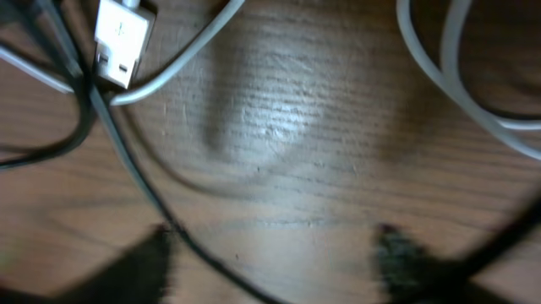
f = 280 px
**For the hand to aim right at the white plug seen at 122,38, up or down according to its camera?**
The gripper should go up.

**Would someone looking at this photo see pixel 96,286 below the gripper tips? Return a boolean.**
True.

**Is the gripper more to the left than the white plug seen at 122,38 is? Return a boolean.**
False

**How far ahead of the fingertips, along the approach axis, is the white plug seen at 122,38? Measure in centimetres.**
It's 2.0cm.

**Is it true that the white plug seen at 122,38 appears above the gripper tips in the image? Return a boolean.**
True.

